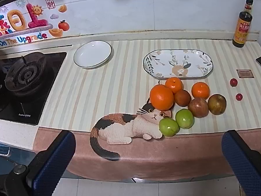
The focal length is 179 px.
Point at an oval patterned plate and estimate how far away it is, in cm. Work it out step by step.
Location: (177, 64)
Edge pixels: (142, 64), (212, 64)
Size in pixels = 212 − 142 = 70 px
Actual size ≈ 28.2 cm
Depth = focal length × actual size / size in pixels = 179 × 28.2 / 70 = 72.1 cm
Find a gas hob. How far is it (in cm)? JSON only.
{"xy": [25, 82], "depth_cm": 67.5}
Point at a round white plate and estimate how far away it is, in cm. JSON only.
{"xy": [92, 54], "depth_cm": 78.7}
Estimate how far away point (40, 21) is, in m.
0.758
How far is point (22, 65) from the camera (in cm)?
73.9
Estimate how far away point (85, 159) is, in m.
0.496
